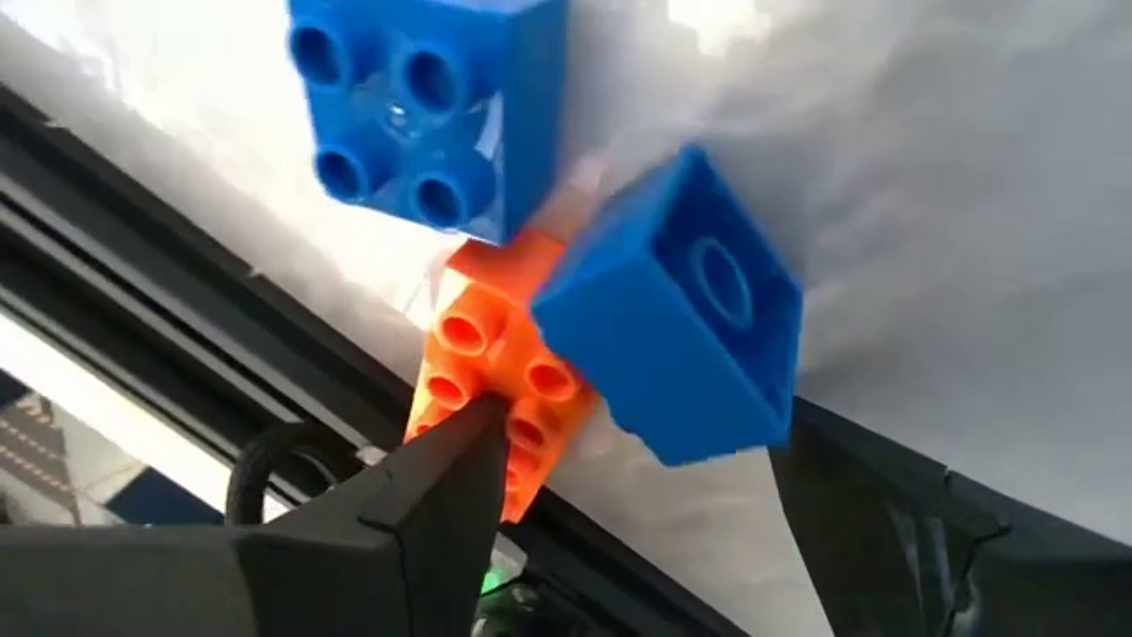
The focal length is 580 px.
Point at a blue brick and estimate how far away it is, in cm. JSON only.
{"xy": [430, 73], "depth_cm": 6.0}
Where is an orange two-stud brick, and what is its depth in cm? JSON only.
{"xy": [489, 354], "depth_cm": 9.6}
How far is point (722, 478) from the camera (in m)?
0.124
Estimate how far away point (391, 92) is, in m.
0.063
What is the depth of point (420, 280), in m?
0.117
